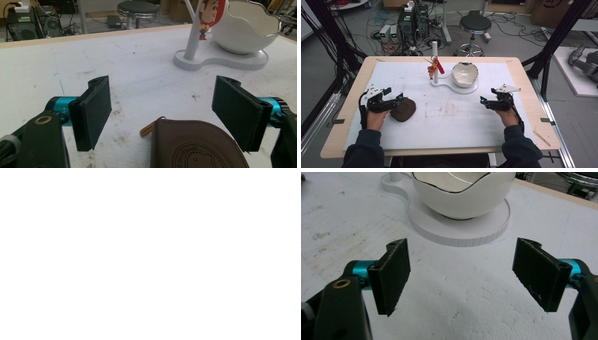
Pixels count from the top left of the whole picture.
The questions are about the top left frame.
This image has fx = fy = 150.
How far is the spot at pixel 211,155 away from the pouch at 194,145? It's about 1.6 cm.
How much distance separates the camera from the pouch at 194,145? The depth is 13.7 cm.
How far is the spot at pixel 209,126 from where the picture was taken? About 15.8 cm from the camera.
